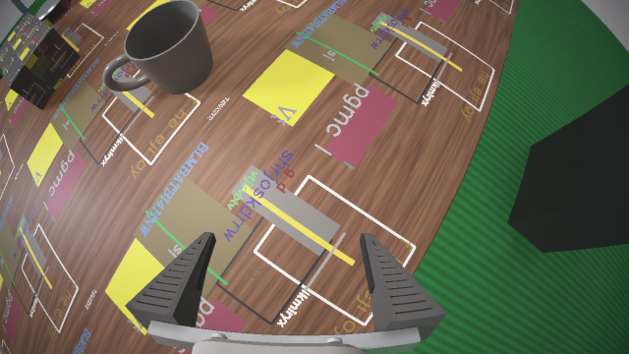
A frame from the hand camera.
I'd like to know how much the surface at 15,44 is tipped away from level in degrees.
roughly 0°
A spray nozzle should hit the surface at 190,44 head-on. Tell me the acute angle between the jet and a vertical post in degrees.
roughly 88°
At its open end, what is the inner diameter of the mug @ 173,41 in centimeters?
roughly 7.2 cm
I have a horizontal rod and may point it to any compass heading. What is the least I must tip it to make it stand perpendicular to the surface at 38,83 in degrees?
roughly 0°
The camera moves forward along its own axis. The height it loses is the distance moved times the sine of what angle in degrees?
roughly 75°
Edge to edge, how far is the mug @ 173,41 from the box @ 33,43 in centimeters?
roughly 16.2 cm
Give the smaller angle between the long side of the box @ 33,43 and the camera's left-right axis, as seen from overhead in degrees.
roughly 31°
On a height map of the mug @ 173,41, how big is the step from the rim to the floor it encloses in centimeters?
roughly 6.2 cm
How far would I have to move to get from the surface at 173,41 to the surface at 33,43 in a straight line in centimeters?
roughly 23.0 cm
